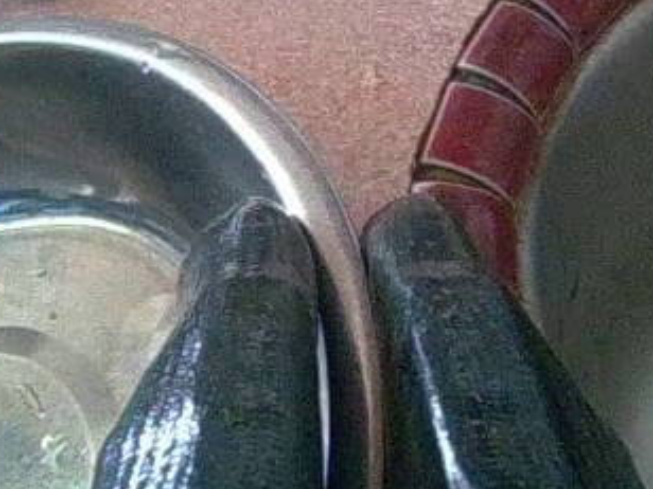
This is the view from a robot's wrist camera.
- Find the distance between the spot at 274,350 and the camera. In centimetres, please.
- Approximately 6.9 centimetres.
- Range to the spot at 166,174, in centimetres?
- The depth is 13.5 centimetres.
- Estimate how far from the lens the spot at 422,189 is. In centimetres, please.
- Around 13.7 centimetres.
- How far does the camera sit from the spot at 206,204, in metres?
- The camera is 0.131 metres from the spot at 206,204.
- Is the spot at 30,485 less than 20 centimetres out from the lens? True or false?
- True.
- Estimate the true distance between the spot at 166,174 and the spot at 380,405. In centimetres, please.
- Approximately 6.8 centimetres.
